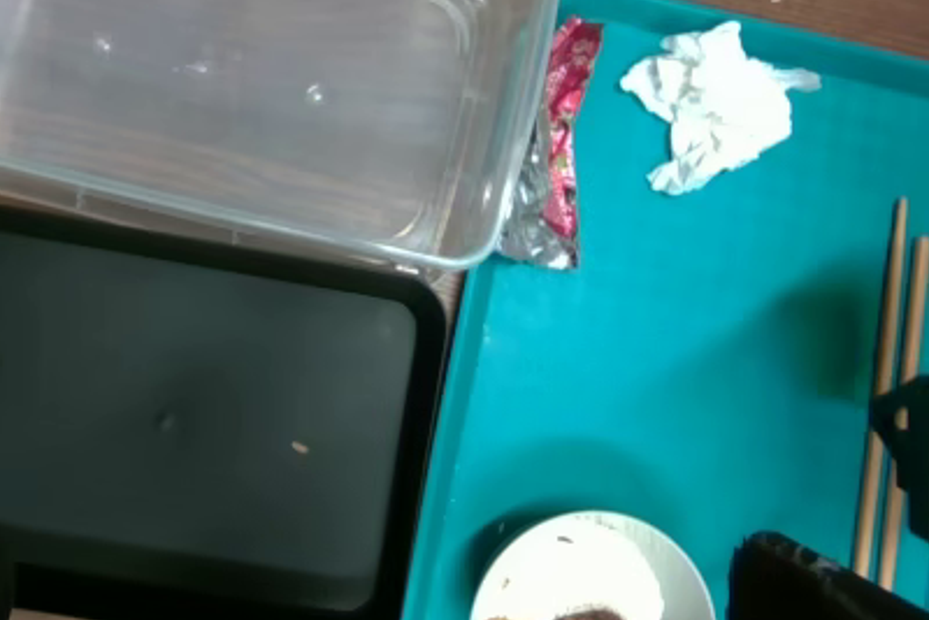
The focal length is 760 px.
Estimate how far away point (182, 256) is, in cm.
40.0
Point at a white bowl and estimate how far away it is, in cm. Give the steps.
Pixel: (553, 572)
Endpoints: (472, 610), (711, 610)
Apparent size = 711 - 472 = 239 px
Actual size ~ 11.8 cm
Depth = focal length * actual size / apparent size = 760 * 11.8 / 239 = 37.5 cm
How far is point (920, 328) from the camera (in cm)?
42.7
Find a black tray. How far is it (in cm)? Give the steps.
Pixel: (152, 395)
Endpoints: (107, 619), (173, 237)
Apparent size = sqrt((173 - 107)**2 + (619 - 237)**2) = 388 px
Actual size ~ 19.8 cm
Depth = focal length * actual size / apparent size = 760 * 19.8 / 388 = 38.8 cm
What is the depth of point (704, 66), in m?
0.40
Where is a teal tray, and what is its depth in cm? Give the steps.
Pixel: (663, 370)
Endpoints: (459, 331), (864, 432)
Apparent size = sqrt((864 - 459)**2 + (432 - 331)**2) = 417 px
Actual size ~ 23.8 cm
Depth = focal length * actual size / apparent size = 760 * 23.8 / 417 = 43.4 cm
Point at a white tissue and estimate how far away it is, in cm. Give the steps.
Pixel: (714, 91)
Endpoints: (683, 32), (751, 162)
Apparent size = sqrt((751 - 683)**2 + (162 - 32)**2) = 147 px
Actual size ~ 8.0 cm
Depth = focal length * actual size / apparent size = 760 * 8.0 / 147 = 41.4 cm
